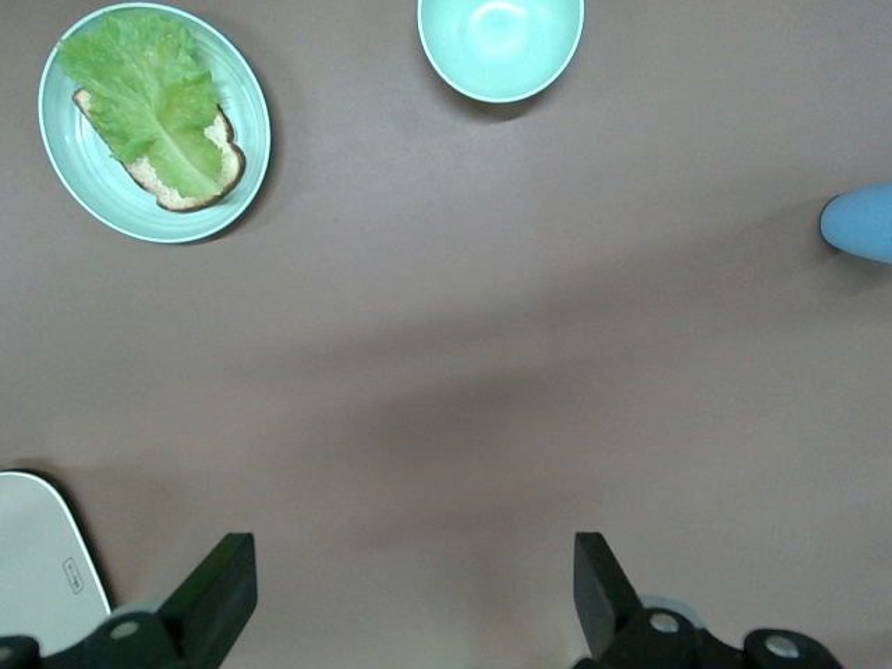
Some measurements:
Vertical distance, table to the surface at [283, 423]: 0.0 in
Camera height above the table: 21.1 in
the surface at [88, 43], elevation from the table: 1.3 in
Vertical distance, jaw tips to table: 15.3 in
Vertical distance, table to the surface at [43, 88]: 0.7 in
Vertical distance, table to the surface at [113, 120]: 1.1 in
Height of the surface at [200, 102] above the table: 0.8 in
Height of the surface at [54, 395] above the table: 0.0 in
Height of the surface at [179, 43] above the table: 1.0 in
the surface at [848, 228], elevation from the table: 1.7 in
